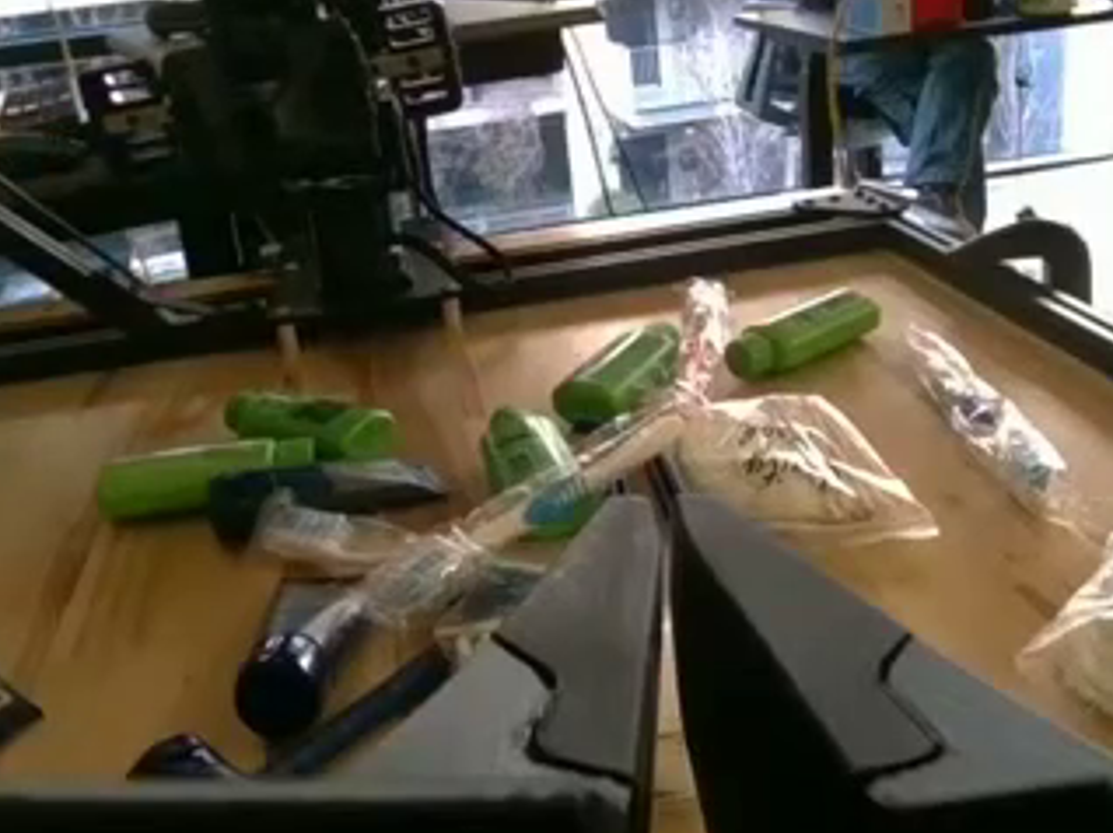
Q1. Jaw opening for the white packet at (775, 449)?
(A) 0.043 m
(B) 0.020 m
(C) 0.204 m
(D) 0.093 m
A1. D

Q2. Tell me how far into the scene the white packet at (775, 449) sits, measured from the camera.
(A) 0.473 m
(B) 0.063 m
(C) 0.241 m
(D) 0.123 m
A2. A

